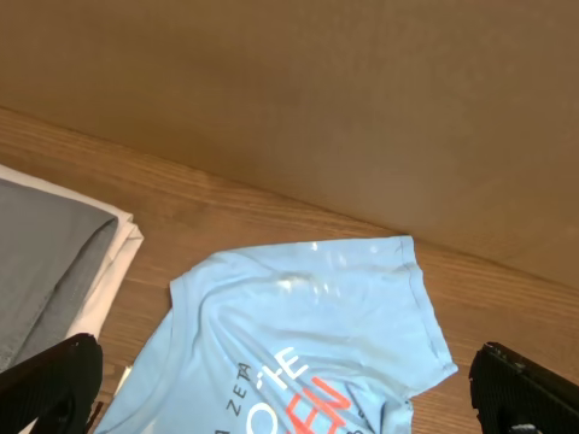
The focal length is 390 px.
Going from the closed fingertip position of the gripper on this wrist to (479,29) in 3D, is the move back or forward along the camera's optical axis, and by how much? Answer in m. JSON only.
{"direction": "forward", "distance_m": 0.173}

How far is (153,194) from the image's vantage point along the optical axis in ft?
1.593

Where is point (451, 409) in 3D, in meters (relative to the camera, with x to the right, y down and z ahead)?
(0.193, 0.229, 0.461)

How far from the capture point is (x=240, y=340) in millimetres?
431

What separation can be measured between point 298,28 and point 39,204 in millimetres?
284

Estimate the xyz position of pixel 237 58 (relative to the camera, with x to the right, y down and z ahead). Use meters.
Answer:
(-0.045, -0.136, 0.337)

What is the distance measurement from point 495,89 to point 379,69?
9.3 centimetres

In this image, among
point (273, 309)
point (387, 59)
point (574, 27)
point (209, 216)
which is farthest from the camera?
point (209, 216)

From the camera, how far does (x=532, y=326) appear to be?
0.546m

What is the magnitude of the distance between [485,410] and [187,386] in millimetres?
367

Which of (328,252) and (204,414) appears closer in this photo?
(204,414)

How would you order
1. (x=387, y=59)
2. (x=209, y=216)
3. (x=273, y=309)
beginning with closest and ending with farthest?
(x=387, y=59), (x=273, y=309), (x=209, y=216)

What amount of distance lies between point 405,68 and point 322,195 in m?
0.229

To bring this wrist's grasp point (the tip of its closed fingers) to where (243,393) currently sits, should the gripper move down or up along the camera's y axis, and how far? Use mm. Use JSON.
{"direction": "down", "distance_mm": 151}

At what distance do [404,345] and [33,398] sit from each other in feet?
1.534

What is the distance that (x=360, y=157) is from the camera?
423mm

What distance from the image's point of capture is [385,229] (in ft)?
1.815

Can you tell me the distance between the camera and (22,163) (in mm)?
459

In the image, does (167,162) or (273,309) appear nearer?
(273,309)

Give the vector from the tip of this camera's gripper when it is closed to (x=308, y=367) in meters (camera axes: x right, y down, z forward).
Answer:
(0.022, 0.134, 0.342)

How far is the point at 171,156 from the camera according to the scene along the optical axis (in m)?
0.502

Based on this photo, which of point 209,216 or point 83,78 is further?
point 209,216

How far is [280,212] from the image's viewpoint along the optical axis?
0.521m

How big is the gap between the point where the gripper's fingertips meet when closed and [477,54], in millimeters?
281

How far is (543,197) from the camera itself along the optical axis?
1.365 ft

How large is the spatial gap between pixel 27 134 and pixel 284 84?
1.118 feet

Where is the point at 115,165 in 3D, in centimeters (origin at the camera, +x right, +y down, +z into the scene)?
(-21.8, -6.4, 48.9)
